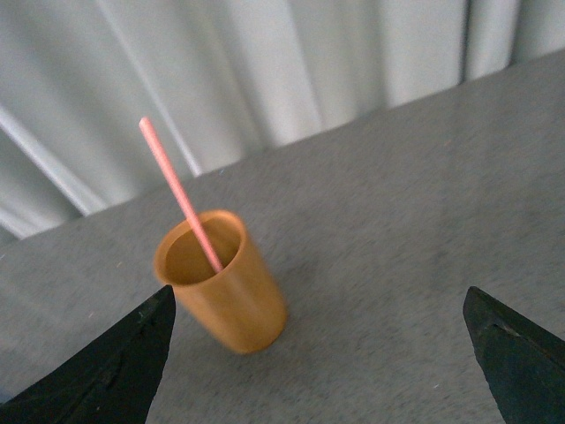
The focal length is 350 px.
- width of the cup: 0.077 m
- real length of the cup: 0.149 m
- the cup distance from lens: 0.292 m
